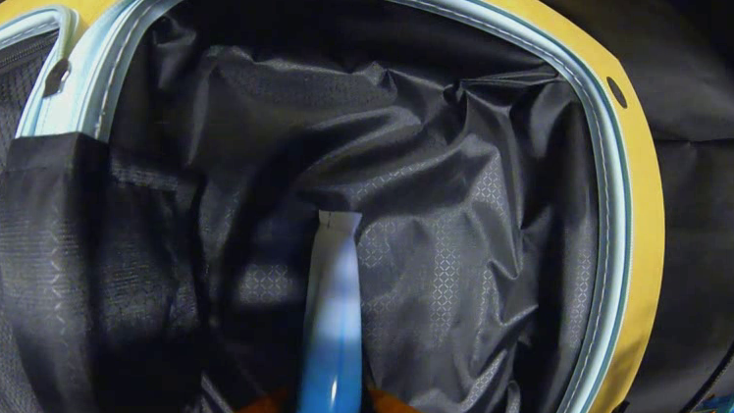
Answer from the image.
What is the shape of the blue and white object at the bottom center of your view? It is long and narrow, with a flattened end.
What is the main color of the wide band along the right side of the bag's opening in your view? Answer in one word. Yellow
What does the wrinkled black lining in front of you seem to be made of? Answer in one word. Fabric
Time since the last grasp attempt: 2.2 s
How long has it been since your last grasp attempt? It has been 2.2 seconds since my last grasp attempt.
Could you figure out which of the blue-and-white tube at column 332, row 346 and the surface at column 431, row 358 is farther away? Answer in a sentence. Of the blue-and-white tube at column 332, row 346 and the surface at column 431, row 358, the one sitting further away is the surface at column 431, row 358.
